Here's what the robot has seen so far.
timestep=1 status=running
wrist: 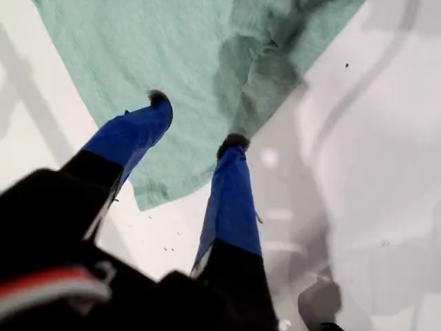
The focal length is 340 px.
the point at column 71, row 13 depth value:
29.6 centimetres
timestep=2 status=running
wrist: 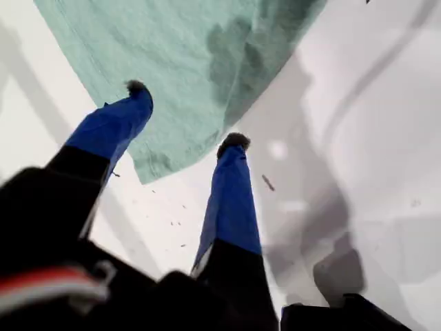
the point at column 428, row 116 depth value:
21.2 centimetres
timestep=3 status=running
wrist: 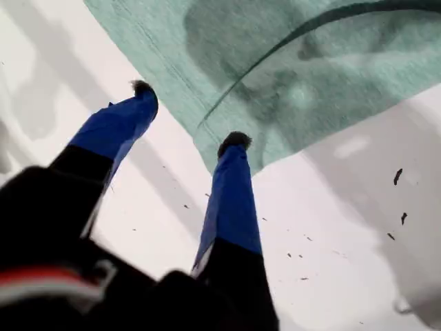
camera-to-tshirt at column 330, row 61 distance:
16.6 centimetres
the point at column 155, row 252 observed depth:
34.1 centimetres
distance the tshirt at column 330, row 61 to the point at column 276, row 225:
12.6 centimetres
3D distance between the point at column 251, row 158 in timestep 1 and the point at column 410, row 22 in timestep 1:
14.6 centimetres
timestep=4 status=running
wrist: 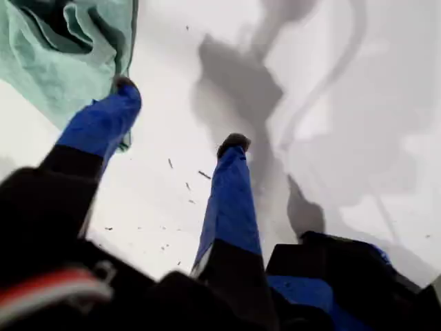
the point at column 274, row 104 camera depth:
29.7 centimetres
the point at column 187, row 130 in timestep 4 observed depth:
33.2 centimetres
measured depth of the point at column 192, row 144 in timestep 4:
33.4 centimetres
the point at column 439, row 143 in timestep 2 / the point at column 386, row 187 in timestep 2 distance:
4.4 centimetres
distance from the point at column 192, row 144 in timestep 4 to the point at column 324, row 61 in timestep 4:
14.1 centimetres
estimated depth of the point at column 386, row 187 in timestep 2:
24.0 centimetres
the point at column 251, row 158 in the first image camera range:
29.0 centimetres
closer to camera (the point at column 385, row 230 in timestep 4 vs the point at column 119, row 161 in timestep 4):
the point at column 385, row 230 in timestep 4
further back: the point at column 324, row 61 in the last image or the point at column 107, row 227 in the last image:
the point at column 107, row 227 in the last image
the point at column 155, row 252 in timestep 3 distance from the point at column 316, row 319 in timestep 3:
16.1 centimetres
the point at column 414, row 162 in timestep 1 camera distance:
24.5 centimetres
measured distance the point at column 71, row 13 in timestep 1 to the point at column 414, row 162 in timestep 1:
30.2 centimetres
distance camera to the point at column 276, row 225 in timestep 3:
24.9 centimetres
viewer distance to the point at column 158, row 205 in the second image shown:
32.9 centimetres
